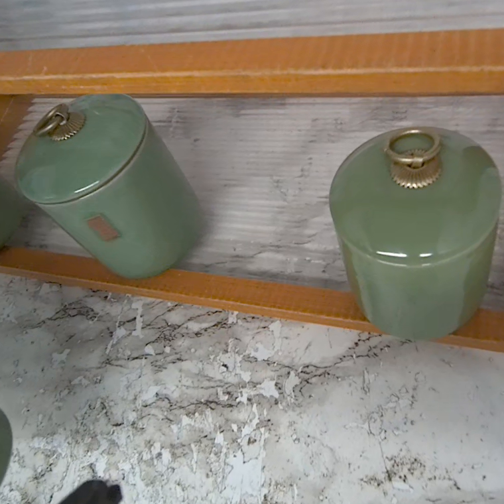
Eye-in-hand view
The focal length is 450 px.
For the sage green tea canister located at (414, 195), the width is 6.6 cm.
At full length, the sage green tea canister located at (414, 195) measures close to 9.7 cm.
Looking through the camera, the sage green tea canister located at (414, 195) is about 18.7 cm away.
